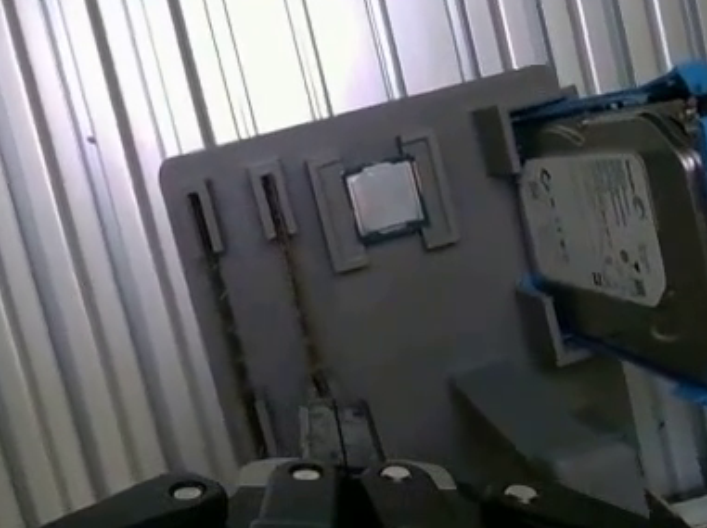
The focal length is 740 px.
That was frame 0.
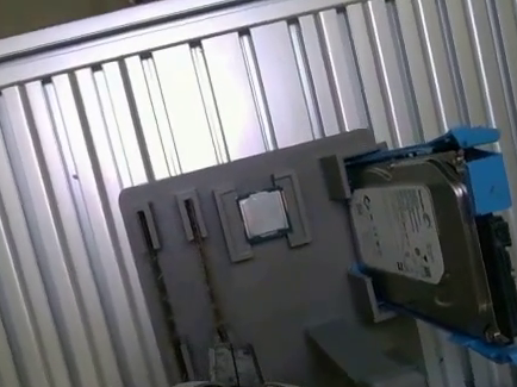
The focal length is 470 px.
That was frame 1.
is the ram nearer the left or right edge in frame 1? Left
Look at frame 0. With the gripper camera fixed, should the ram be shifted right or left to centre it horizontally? Right
